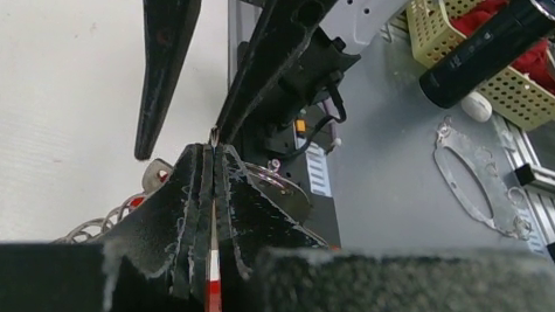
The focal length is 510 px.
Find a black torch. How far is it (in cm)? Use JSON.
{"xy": [531, 18], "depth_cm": 68.6}
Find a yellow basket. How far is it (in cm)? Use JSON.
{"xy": [520, 99], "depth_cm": 86.0}
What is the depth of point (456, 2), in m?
0.974
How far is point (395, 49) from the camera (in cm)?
86.3
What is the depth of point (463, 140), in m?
0.783
